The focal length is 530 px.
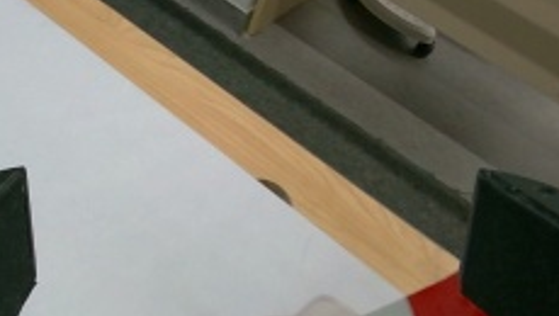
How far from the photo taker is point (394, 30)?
1.962 meters

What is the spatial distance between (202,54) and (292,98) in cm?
29.1

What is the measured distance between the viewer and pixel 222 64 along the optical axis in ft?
5.025

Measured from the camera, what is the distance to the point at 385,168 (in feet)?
4.825

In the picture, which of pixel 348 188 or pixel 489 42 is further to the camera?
pixel 489 42

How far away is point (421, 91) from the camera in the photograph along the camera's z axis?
1.770 m

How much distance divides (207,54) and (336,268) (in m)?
1.206

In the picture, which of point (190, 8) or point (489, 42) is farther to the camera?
point (190, 8)

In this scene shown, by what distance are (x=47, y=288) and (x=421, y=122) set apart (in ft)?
4.797

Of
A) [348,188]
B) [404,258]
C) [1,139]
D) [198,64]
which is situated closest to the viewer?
[1,139]

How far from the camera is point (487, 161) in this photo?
64.51 inches

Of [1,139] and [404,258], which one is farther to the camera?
[404,258]

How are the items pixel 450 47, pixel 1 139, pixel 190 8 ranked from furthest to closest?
pixel 450 47 → pixel 190 8 → pixel 1 139

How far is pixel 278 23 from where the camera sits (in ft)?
5.778

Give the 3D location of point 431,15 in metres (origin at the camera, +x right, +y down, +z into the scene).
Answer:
(0.370, -0.354, 1.381)

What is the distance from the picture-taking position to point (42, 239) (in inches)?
13.68

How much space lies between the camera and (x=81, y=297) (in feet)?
1.091

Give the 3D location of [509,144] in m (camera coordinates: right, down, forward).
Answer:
(0.692, -0.041, 1.736)

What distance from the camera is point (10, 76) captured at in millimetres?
432

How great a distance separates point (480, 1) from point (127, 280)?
119.9 cm

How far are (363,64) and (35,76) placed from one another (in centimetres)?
142.3

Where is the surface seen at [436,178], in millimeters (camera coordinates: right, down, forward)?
(418, 56, 1515)

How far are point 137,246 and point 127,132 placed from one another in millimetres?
112
